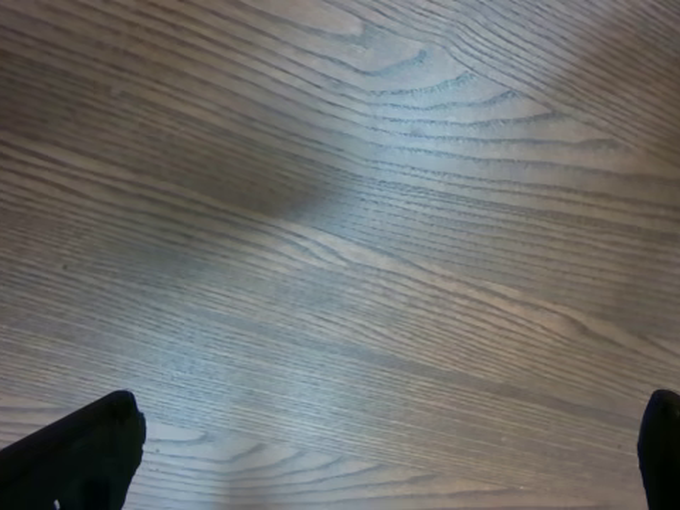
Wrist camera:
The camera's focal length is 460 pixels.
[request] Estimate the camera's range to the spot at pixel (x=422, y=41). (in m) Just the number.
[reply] 0.261
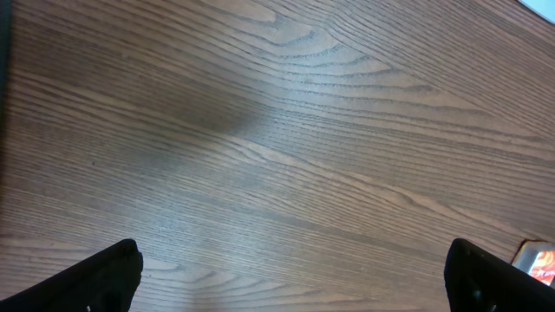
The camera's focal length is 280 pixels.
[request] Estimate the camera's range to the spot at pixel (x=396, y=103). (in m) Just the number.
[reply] 0.304
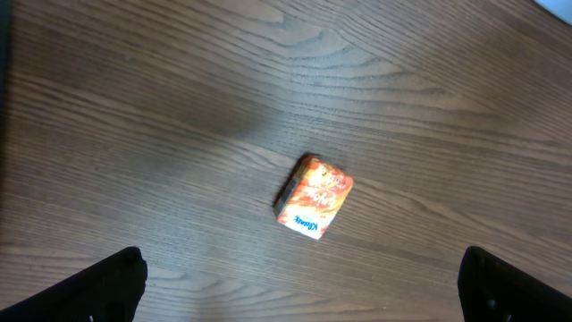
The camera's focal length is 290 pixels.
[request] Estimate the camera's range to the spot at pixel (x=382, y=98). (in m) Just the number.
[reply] 0.296
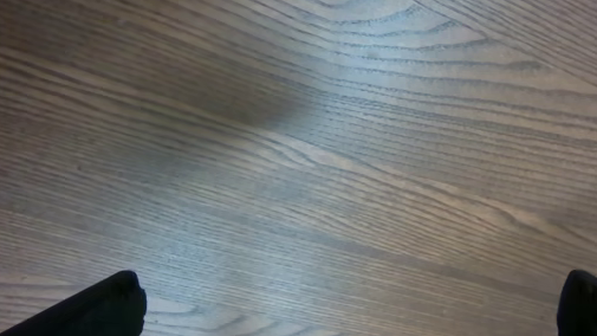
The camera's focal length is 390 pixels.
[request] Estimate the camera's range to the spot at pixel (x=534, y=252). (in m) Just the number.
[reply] 0.350
